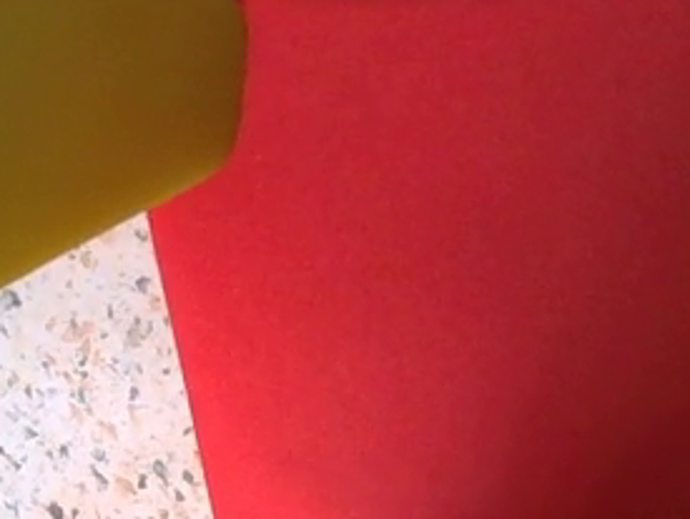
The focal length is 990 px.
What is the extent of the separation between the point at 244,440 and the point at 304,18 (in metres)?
0.054

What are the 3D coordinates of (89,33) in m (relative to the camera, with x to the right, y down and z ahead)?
(-0.019, -0.016, 0.072)

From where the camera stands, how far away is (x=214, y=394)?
13.3 centimetres

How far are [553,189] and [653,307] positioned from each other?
1.5cm

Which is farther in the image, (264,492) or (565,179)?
(264,492)

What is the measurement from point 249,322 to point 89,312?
0.034m

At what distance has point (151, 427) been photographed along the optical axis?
14.2cm

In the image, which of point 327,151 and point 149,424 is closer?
point 327,151

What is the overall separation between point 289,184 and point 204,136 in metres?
0.035

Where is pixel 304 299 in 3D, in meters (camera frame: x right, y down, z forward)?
(-0.005, 0.005, 0.120)

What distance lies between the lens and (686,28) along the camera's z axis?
0.295 feet

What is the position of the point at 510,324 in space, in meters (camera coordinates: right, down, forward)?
(0.017, 0.007, 0.103)

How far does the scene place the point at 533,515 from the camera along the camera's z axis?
0.339 ft

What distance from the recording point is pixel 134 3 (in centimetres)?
7.6

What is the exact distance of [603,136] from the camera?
0.095m

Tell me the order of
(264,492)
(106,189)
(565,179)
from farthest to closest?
(264,492)
(565,179)
(106,189)

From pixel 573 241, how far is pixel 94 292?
7.7 centimetres

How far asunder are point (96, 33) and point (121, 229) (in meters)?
0.070

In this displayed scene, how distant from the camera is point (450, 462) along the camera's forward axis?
109mm

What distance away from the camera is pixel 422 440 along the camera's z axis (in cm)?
11.1

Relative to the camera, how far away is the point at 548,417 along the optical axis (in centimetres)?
10.1

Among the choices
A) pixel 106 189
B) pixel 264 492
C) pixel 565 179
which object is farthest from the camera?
pixel 264 492
